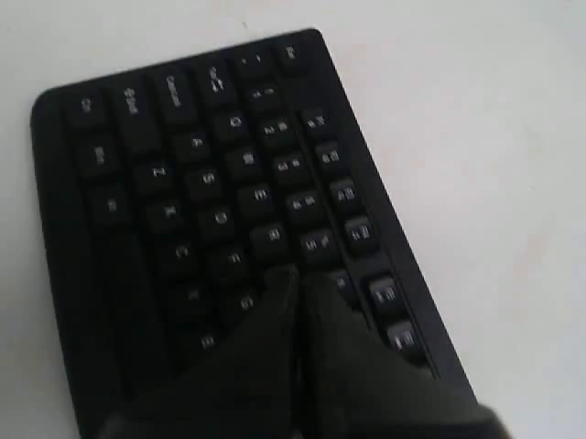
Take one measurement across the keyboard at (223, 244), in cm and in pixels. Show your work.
Actual size ~ 14.5 cm
Endpoints: (51, 279), (394, 210)
Size in pixels = sqrt((394 - 51)**2 + (279 - 210)**2) = 350 px
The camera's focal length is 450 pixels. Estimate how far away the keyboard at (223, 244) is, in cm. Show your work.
Depth = focal length * actual size / size in pixels = 450 * 14.5 / 350 = 18.6 cm
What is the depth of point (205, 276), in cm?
18.2
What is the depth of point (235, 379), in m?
0.07
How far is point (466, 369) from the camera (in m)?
0.20
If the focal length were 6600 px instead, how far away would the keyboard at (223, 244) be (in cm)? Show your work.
Depth = focal length * actual size / size in pixels = 6600 * 14.5 / 350 = 273.4 cm
